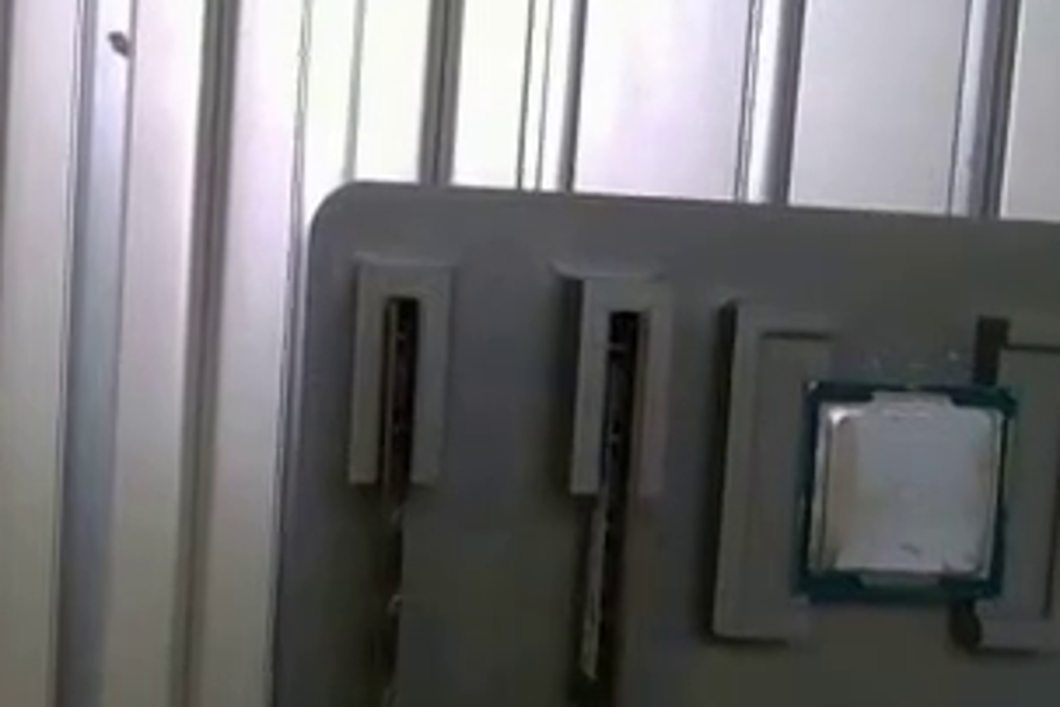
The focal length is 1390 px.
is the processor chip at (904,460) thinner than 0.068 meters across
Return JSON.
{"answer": true}
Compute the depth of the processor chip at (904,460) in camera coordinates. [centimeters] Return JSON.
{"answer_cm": 23.4}
